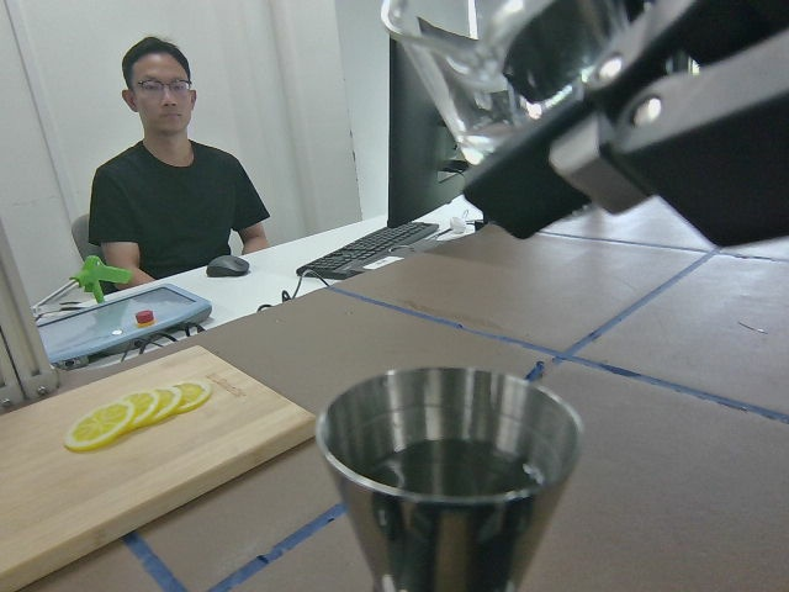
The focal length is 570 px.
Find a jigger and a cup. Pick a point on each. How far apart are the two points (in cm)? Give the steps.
Jigger: at (450, 461), depth ≈ 12.9 cm
Cup: at (497, 62), depth ≈ 13.7 cm
Gap across the image ≈ 9.4 cm
Depth gap = 13.7 − 12.9 = 0.8 cm
Total distance = √(gap across the image² + depth gap²) = √(9.4² + 0.8²) = 9.4 cm
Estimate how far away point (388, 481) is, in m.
0.12
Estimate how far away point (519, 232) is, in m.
0.15
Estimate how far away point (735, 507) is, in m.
0.35
